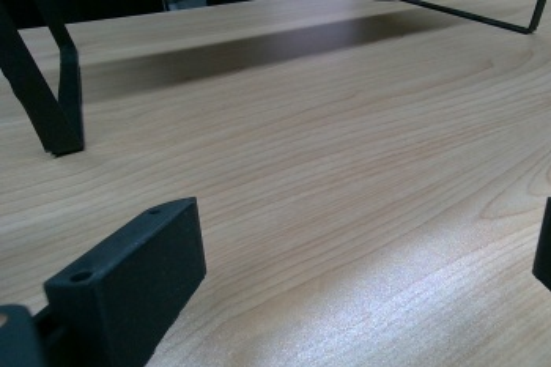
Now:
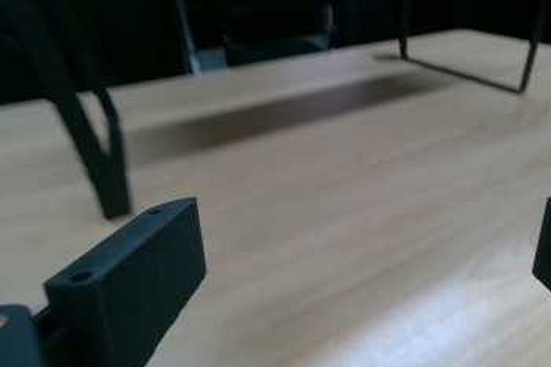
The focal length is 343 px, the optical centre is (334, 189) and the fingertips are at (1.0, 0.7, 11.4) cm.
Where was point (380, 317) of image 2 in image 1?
[375, 261]
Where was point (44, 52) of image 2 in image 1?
out of view
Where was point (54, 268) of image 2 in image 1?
out of view
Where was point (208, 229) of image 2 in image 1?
[177, 166]
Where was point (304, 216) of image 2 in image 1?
[288, 154]
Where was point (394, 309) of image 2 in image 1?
[391, 252]
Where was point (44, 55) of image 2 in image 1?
out of view
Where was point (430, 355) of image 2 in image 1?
[434, 302]
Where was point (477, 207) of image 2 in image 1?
[487, 144]
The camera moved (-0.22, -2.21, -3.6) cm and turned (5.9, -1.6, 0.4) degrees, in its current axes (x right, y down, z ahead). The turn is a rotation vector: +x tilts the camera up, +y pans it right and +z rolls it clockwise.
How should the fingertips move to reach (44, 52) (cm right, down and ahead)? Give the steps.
Same point in image 1: out of view, so can't triangulate
Depth by eye: about 22.5 cm
Right of the camera: about -19.2 cm
Down from the camera: about -9.1 cm
From the fingertips = (right, down, depth) - fingertips = (-19.2, -9.1, 22.5) - (1.0, 0.7, 11.4) = (-20.2, -9.8, 11.1) cm
Between the fingers? no
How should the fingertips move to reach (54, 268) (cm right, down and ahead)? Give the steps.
Same point in image 1: out of view, so can't triangulate
Depth by eye: about 22.9 cm
Right of the camera: about -18.9 cm
Down from the camera: about 5.3 cm
From the fingertips = (right, down, depth) - fingertips = (-18.9, 5.3, 22.9) - (1.0, 0.7, 11.4) = (-19.9, 4.6, 11.5) cm
Between the fingers? no
